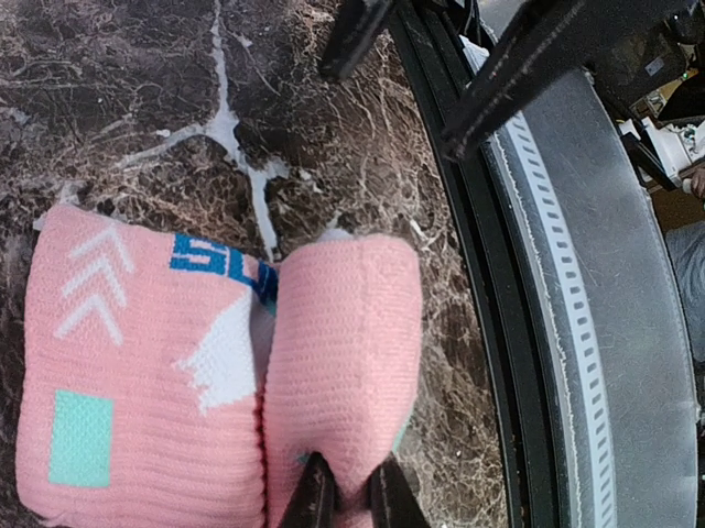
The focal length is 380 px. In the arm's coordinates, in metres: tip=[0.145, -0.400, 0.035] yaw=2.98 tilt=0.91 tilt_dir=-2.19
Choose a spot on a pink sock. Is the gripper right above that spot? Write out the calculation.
Pink sock: at (346, 349)
Going straight down, the gripper lands at: (309, 451)
Gap right in the image ≈ -0.010 m (measured in the arm's xy plane; from this camera angle, the point appears right of the landing spot)
Gap up in the image ≈ 0.029 m
Image right, in the arm's axes = (cos(yaw), sin(yaw)) = (cos(2.98), sin(2.98)) = (-0.987, 0.161)
Image up, in the arm's axes = (-sin(yaw), cos(yaw)) = (-0.161, -0.987)
Move = gap right × image right + gap up × image up = -0.010 × (-0.987, 0.161) + 0.029 × (-0.161, -0.987) = (0.005, -0.030) m
New position = tip + move = (0.145, -0.400) + (0.005, -0.030) = (0.150, -0.430) m
Distance to move = √(0.005² + (-0.030)²) = 0.030 m
Lined up (within 0.02 m)? 0.030 ≥ 0.02, so no
